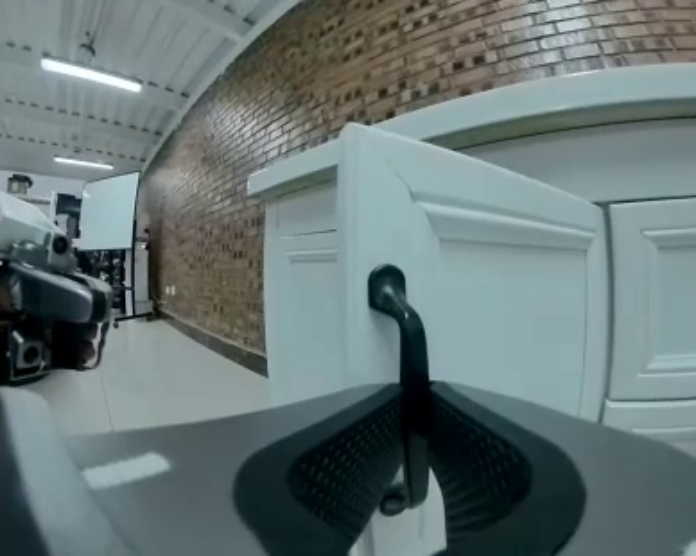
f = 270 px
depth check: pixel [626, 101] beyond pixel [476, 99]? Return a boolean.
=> False
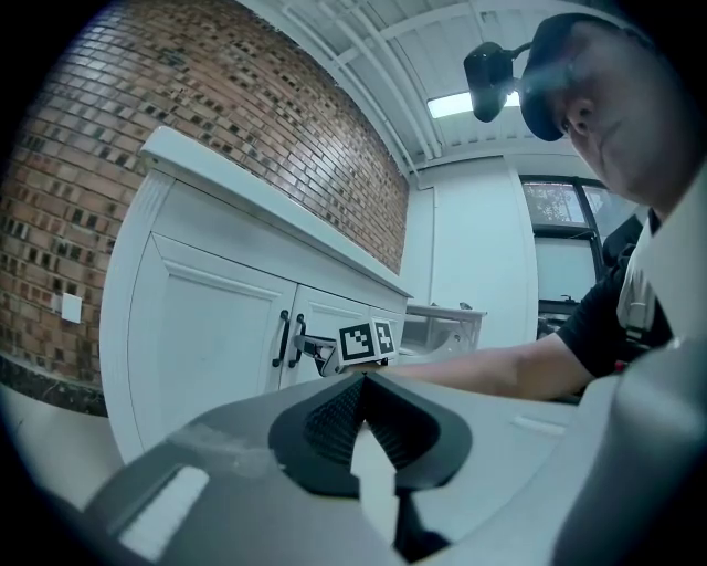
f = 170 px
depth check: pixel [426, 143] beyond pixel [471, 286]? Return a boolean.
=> True
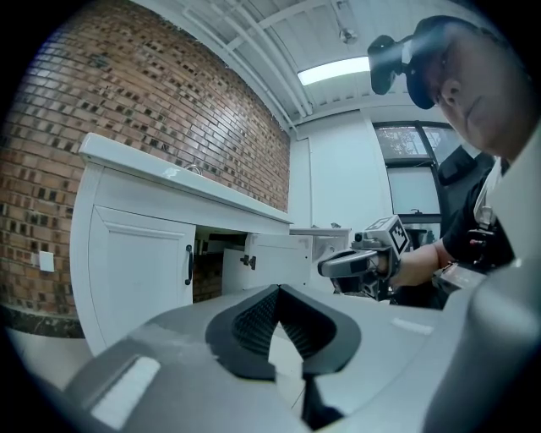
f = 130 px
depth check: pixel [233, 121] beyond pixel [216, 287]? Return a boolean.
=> True
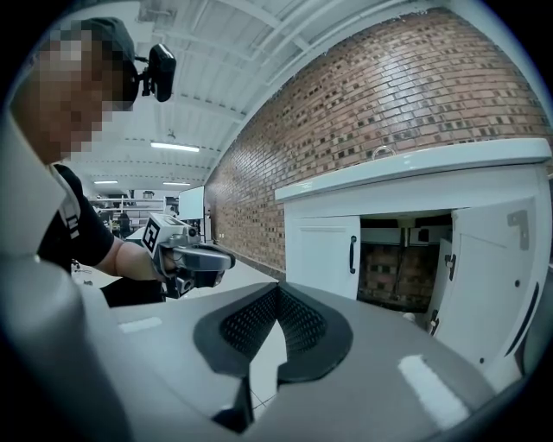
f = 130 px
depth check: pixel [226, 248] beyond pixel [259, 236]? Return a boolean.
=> True
